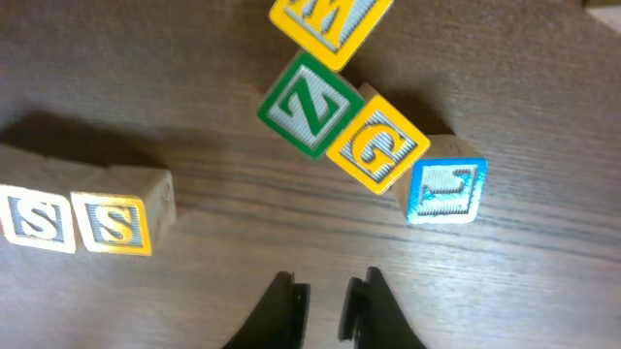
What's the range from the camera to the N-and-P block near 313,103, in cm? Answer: Looking through the camera, the N-and-P block near 313,103 is about 11.5 cm away.
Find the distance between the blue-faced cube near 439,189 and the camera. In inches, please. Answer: The estimated depth of the blue-faced cube near 439,189 from the camera is 5.2 in.
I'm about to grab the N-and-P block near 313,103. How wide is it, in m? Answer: To grasp the N-and-P block near 313,103, the gripper must open about 0.030 m.
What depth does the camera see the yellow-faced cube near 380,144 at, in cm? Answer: The range from the camera to the yellow-faced cube near 380,144 is 12.2 cm.
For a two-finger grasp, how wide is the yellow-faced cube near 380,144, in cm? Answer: Measured across, the yellow-faced cube near 380,144 comes to 3.0 cm.
